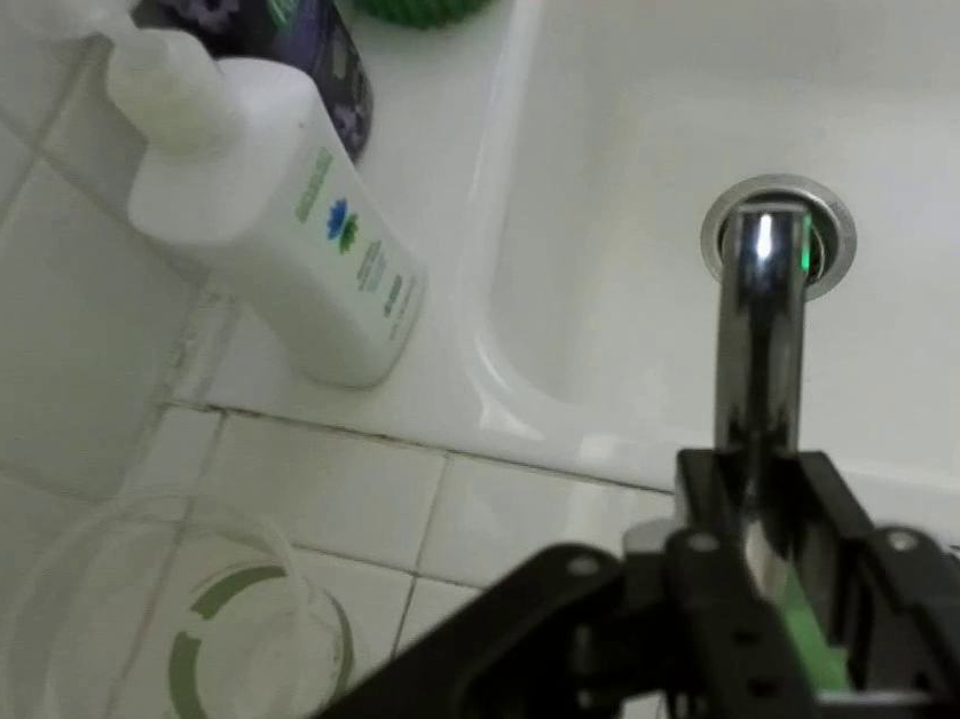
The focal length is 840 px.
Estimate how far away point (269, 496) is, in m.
0.379
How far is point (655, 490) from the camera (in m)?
0.363
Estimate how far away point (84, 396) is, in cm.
35.2
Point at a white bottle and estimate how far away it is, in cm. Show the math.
Position in the image: (248, 196)
Edges: (137, 227), (327, 114)
Span in pixels = √((327 - 137)² + (227 - 114)²) = 221 px
True span ≈ 7.3 cm
Depth = focal length × true span / span in pixels = 840 × 7.3 / 221 = 27.7 cm
